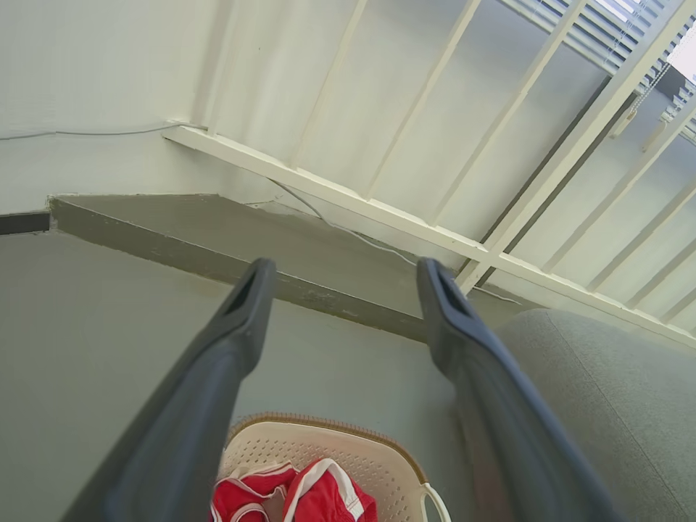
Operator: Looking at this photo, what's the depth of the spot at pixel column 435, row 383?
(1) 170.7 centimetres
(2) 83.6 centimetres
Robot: (2)
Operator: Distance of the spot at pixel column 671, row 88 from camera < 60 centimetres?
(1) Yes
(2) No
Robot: (2)
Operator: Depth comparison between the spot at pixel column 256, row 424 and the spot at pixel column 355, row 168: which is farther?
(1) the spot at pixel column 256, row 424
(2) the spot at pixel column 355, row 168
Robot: (2)
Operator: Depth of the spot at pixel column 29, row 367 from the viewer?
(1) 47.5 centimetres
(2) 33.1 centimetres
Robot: (1)
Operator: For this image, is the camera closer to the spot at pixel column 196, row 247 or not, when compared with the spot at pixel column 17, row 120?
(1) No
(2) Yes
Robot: (1)
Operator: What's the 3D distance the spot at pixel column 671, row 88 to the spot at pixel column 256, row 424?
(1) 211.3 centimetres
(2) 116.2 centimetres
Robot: (2)
